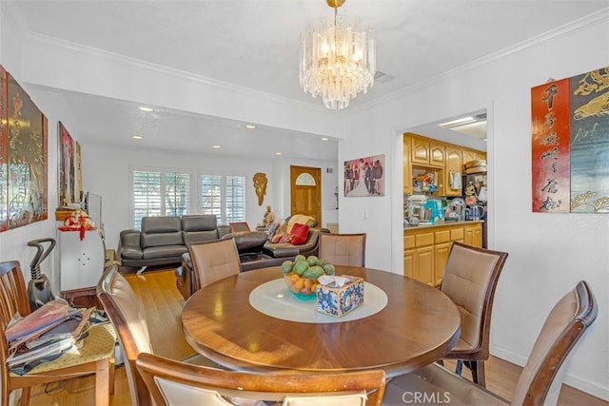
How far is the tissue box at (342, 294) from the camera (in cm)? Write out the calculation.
Endpoints: (316, 296), (364, 296)
Real span: about 21.9 cm
Apparent span = 364 - 316 = 48 px
Focal length: about 280 px
Distance from the camera = focal length * real span / apparent span = 280 * 21.9 / 48 = 127.8 cm
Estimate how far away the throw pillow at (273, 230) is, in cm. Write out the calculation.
Endpoints: (276, 222), (269, 240)
Real span: about 36.0 cm
Apparent span = sqrt((276 - 269)^2 + (240 - 222)^2) = 19 px
Distance from the camera = focal length * real span / apparent span = 280 * 36.0 / 19 = 530.5 cm
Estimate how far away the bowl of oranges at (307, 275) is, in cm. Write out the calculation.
Endpoints: (281, 271), (334, 271)
Real span: about 28.0 cm
Apparent span = 334 - 281 = 53 px
Distance from the camera = focal length * real span / apparent span = 280 * 28.0 / 53 = 147.9 cm
